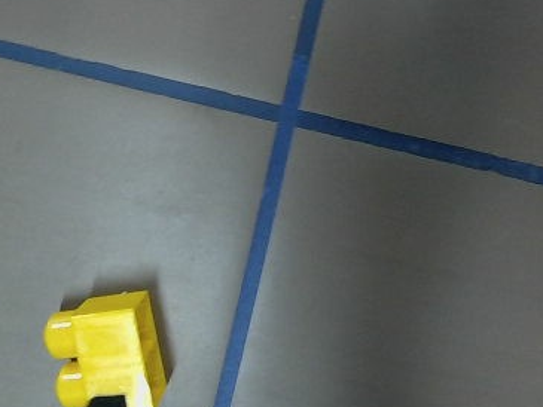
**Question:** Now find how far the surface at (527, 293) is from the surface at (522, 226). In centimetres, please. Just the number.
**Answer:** 4.1

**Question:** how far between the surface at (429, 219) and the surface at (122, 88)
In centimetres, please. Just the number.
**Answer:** 19.0

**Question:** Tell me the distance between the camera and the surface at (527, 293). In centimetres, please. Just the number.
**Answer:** 40.5

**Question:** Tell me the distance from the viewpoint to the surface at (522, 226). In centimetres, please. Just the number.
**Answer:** 39.6

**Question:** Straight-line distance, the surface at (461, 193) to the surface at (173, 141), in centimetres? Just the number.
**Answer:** 16.8

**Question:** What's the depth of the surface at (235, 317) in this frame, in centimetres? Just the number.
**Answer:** 41.7

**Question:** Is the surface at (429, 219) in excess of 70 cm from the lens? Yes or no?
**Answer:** No

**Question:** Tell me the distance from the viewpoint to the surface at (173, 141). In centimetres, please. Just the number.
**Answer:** 39.4

